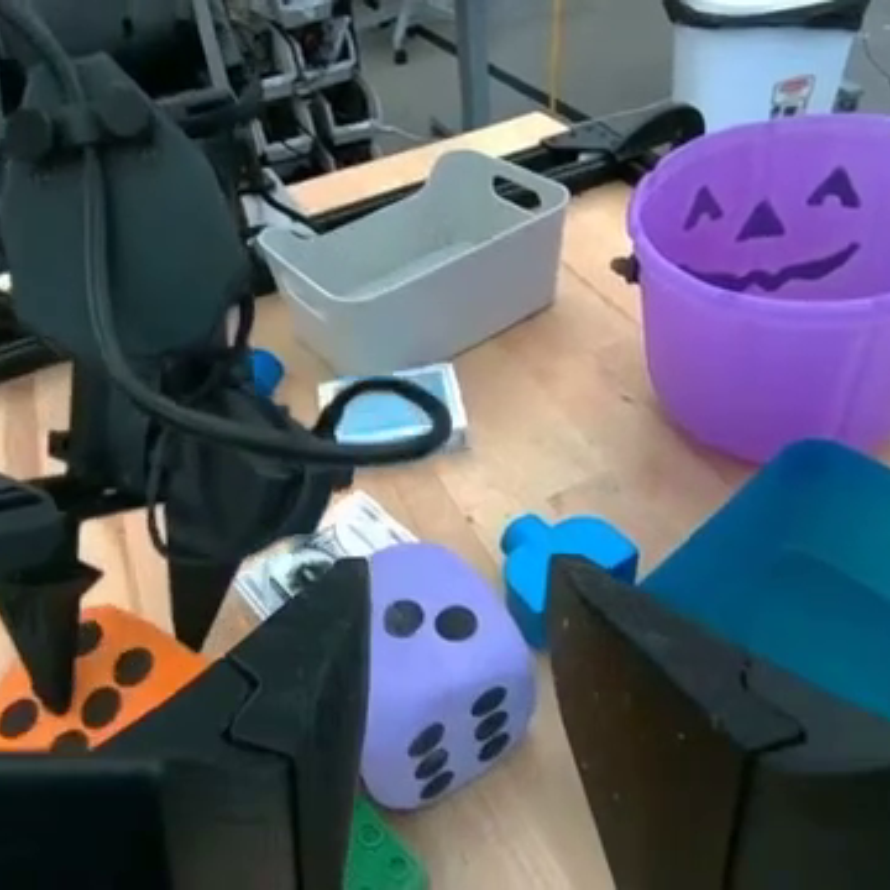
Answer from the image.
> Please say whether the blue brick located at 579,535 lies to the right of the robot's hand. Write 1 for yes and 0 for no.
1
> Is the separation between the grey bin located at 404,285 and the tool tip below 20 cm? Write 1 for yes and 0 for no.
0
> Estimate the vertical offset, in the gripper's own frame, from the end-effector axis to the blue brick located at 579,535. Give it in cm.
Down: 12.4 cm.
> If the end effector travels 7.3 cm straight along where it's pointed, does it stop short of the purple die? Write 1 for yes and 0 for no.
1
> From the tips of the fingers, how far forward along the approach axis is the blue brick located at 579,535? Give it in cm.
~26.1 cm.
